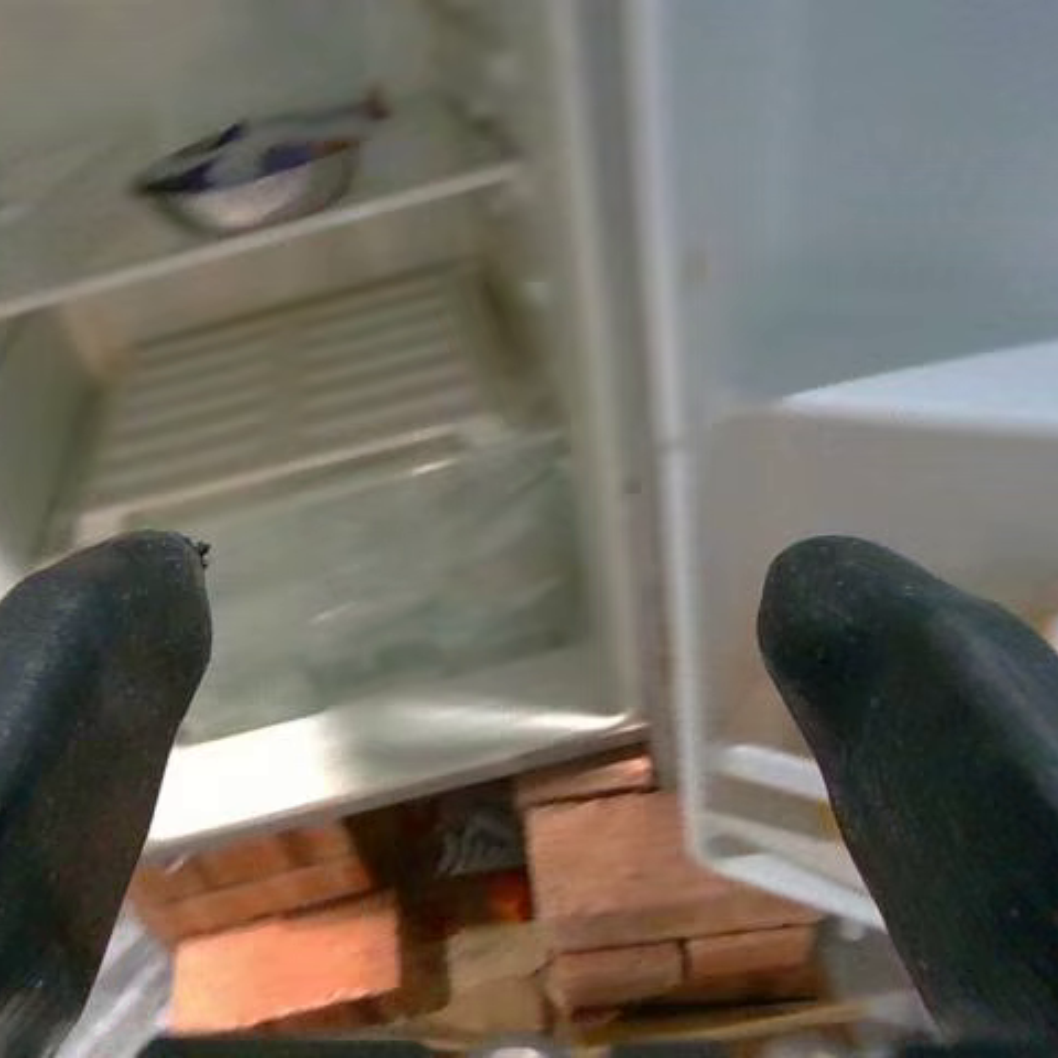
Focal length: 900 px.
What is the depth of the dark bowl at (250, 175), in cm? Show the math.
Actual size ≈ 12.6 cm
Edge pixels: (146, 198), (361, 151)
Size in pixels = √((361 - 146)² + (198 - 151)²) = 220 px
Depth = focal length · actual size / size in pixels = 900 · 12.6 / 220 = 51.5 cm
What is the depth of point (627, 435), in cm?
48.0
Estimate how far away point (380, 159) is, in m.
0.51
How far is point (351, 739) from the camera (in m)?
0.74
